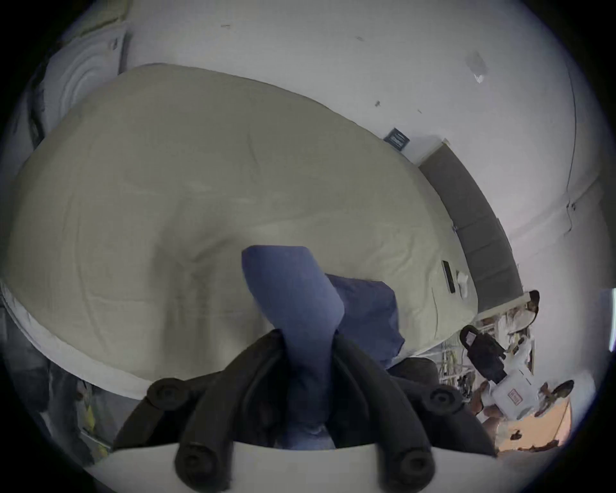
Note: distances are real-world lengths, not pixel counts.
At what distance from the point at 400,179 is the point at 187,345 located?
0.94m

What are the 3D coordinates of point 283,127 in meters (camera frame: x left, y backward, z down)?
(0.078, -0.478, -0.368)

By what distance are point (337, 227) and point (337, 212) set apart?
45 mm

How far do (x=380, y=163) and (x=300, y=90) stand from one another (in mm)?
624

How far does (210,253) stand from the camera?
0.24 meters

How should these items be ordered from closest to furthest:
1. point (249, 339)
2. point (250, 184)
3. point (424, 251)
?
point (249, 339) → point (250, 184) → point (424, 251)

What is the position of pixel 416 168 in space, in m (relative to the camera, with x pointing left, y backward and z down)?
(-0.777, -1.080, -0.565)

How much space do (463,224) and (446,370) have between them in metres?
1.33

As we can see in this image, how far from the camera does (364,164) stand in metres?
0.62

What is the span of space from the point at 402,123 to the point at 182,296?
4.674 ft

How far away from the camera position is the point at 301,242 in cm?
32.6

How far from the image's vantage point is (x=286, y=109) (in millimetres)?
567

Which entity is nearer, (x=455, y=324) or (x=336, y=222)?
(x=336, y=222)

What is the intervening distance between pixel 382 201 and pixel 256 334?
0.52 m

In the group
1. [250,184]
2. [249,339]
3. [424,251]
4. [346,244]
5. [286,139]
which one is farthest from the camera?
[424,251]

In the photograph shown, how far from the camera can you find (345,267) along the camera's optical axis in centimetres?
35.1

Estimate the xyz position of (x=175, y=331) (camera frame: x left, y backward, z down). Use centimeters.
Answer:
(17.1, -17.7, 10.9)

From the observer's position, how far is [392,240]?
1.569 ft

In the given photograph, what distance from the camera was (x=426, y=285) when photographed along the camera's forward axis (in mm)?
488

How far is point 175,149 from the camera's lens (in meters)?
0.27

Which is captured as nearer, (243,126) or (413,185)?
(243,126)

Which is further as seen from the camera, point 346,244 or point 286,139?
point 286,139

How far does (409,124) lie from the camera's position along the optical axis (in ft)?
3.08
